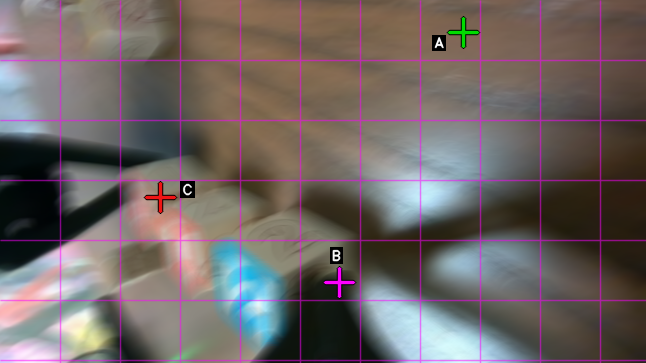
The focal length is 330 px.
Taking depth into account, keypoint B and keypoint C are 10 cm apart.
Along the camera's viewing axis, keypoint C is 15 cm out.
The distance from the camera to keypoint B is 9 cm.
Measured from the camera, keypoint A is 7 cm away.
